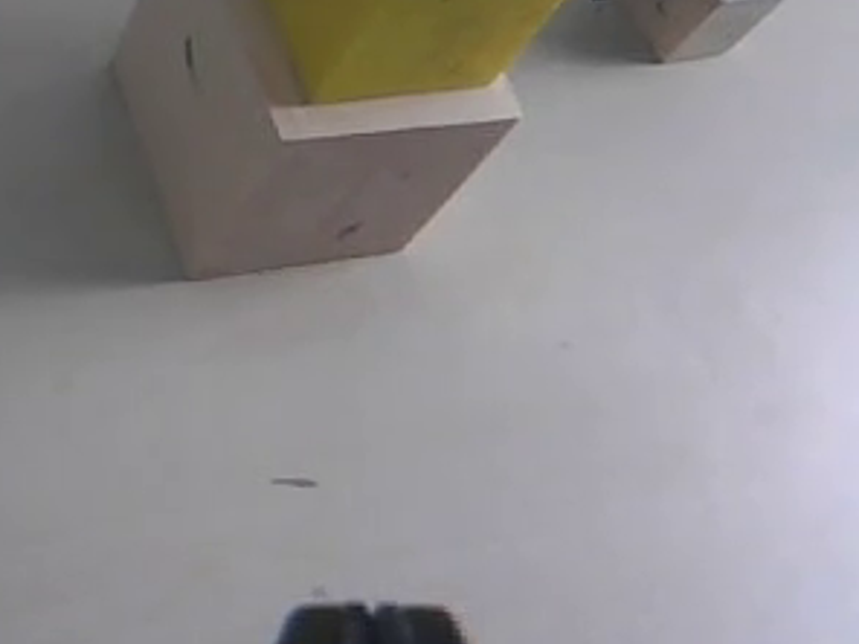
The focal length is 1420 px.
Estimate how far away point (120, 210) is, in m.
0.429
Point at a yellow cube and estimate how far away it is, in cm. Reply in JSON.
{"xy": [390, 7], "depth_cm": 34.5}
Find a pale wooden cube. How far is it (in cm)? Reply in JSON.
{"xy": [274, 178], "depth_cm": 38.3}
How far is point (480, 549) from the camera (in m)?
0.427
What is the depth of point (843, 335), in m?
0.534
